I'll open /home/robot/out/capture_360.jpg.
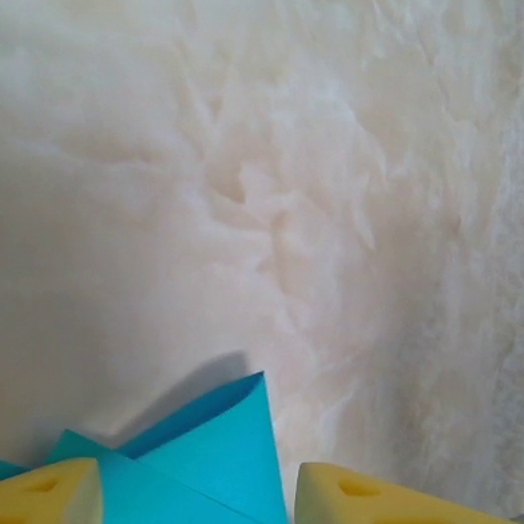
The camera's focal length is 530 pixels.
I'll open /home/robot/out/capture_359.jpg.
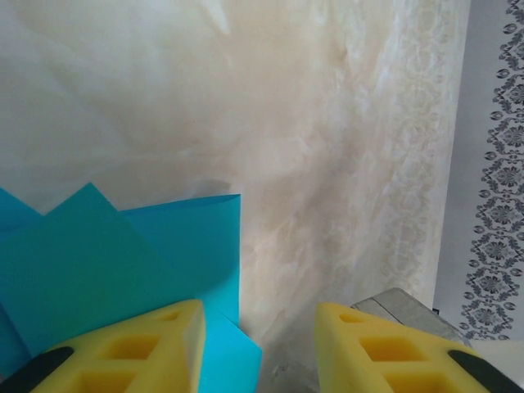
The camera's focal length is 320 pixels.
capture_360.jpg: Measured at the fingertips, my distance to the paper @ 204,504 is 2.7 cm.
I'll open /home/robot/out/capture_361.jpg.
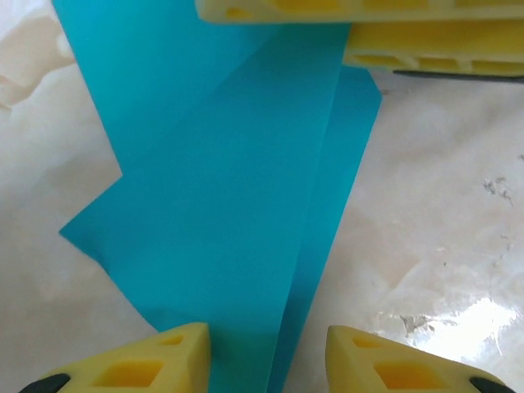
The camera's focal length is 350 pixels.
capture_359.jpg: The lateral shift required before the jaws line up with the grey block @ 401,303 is 5.6 cm to the right.
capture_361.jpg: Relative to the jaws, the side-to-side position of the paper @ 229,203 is 1.3 cm to the left.
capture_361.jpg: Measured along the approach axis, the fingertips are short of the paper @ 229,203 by 3.7 cm.
